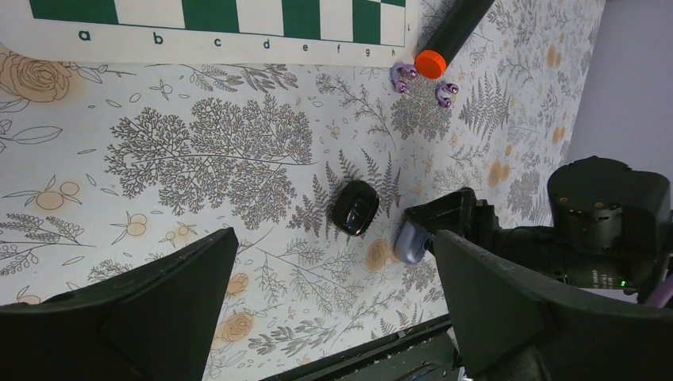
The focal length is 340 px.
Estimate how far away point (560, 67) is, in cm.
66.5
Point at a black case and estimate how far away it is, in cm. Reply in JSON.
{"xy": [354, 208], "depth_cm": 32.6}
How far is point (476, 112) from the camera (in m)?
0.484
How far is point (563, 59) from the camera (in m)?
0.666
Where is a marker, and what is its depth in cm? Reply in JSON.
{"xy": [448, 36], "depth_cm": 36.0}
